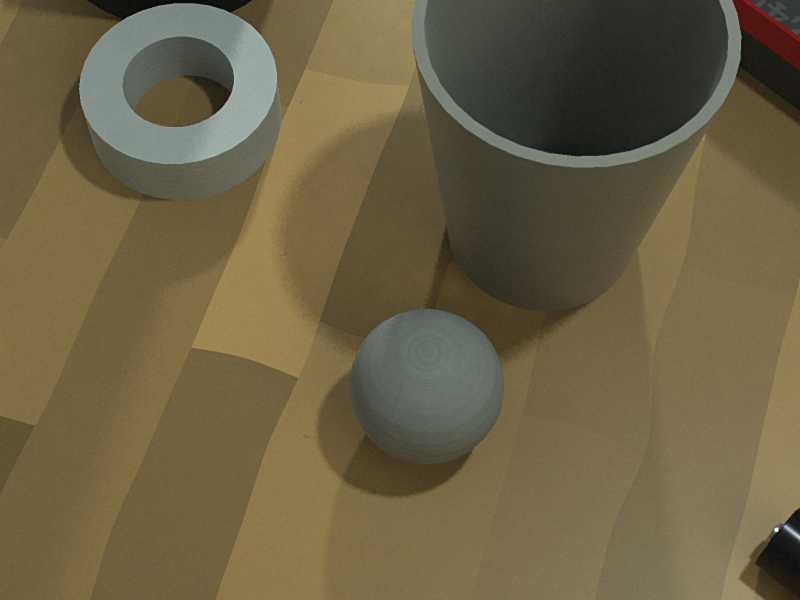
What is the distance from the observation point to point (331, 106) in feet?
1.480

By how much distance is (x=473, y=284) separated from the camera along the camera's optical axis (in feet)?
1.387

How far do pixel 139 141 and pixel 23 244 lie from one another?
1.77 inches

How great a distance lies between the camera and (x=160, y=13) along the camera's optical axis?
44.3 cm

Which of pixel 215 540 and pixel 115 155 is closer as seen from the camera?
pixel 215 540

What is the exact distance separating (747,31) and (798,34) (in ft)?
0.060

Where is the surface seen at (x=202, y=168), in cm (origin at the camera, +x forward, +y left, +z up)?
(42.3, 5.6, 3.7)

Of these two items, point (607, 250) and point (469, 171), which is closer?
point (469, 171)

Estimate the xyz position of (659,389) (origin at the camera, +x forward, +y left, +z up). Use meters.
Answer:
(0.408, -0.070, -0.024)

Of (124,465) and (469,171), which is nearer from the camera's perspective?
(469,171)

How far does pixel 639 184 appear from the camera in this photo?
13.72 inches

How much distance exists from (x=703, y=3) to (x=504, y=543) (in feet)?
0.473

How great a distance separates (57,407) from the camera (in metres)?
0.405

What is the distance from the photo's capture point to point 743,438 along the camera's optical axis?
40.1 centimetres

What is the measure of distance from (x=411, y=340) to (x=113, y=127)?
115 millimetres

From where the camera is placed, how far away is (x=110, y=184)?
1.436 feet

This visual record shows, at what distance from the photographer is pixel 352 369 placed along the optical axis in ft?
1.256
